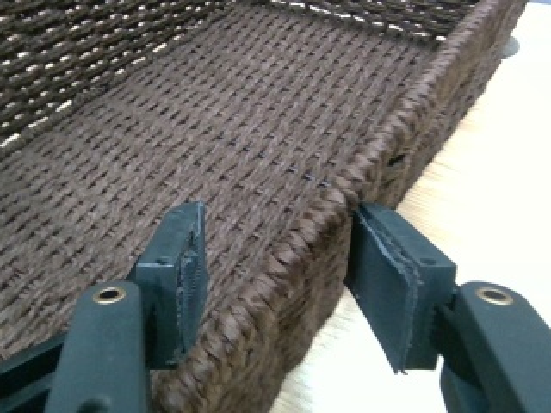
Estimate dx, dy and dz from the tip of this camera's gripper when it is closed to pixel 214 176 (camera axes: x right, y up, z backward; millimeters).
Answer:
(-40, 26, -127)

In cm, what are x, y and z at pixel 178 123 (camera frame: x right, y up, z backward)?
(-7.3, 6.2, -27.4)

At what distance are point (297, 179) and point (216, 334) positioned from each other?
0.565ft

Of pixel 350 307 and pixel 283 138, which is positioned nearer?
pixel 350 307

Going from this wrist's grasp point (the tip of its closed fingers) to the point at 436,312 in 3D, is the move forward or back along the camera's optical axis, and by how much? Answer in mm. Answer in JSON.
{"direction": "back", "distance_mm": 40}

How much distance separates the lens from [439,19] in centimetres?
31.1

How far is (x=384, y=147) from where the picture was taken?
10.9 centimetres

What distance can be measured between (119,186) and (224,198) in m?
0.07

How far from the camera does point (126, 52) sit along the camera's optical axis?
1.012ft

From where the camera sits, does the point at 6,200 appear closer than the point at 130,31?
Yes

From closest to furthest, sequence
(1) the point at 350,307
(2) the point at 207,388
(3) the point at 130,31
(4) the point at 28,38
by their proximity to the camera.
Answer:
1. (2) the point at 207,388
2. (1) the point at 350,307
3. (4) the point at 28,38
4. (3) the point at 130,31

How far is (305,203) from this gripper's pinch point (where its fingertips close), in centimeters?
11.3

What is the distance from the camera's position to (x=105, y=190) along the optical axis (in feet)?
0.78

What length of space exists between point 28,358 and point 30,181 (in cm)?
22.8

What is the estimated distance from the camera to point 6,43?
0.23 m

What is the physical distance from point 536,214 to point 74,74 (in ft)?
1.08

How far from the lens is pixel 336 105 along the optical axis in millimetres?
276

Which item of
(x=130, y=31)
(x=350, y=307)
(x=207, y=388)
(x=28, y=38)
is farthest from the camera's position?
(x=130, y=31)

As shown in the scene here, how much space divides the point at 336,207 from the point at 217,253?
0.12 meters

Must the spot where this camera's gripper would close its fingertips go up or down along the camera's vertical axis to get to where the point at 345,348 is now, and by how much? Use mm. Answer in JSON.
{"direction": "down", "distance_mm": 63}

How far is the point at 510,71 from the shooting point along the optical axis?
311 millimetres

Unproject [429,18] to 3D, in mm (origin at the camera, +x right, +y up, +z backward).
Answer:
(125, 154, -314)

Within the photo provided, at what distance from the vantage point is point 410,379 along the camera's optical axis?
0.580 ft

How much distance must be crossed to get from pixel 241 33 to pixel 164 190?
7.49 inches

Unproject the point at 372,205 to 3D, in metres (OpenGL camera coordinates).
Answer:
(0.024, 0.000, -0.097)

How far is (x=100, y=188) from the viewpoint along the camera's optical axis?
23.7 cm
